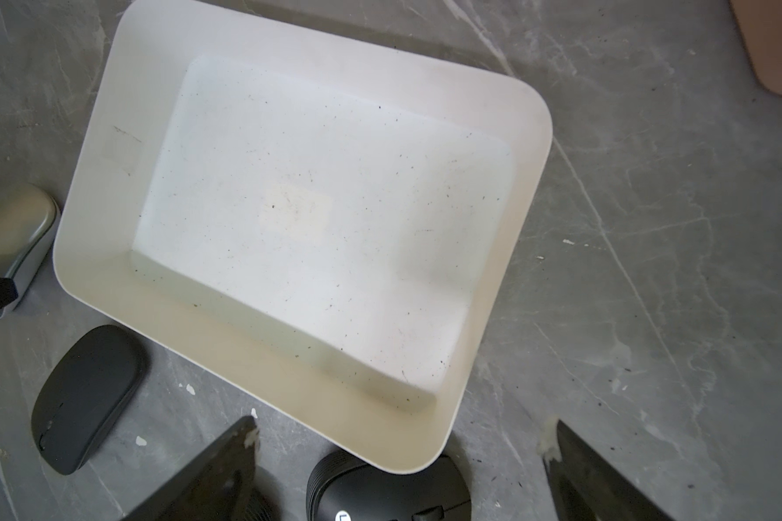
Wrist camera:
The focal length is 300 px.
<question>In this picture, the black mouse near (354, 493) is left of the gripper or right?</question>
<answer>From the hand's current position, the black mouse near (354, 493) is to the left.</answer>
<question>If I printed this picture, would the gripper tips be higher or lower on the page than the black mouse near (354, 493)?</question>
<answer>The gripper tips are higher in the picture.</answer>
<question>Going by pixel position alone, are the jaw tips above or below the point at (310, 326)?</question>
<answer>The jaw tips appear below the point at (310, 326) in the frame.</answer>
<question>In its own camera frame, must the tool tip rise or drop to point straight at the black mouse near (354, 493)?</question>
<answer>To be aimed dead at the black mouse near (354, 493), I should move in my camera view down.</answer>
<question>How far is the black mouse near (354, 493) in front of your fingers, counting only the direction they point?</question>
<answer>Measured along the approach axis, the fingertips are short of the black mouse near (354, 493) by 1.2 inches.</answer>
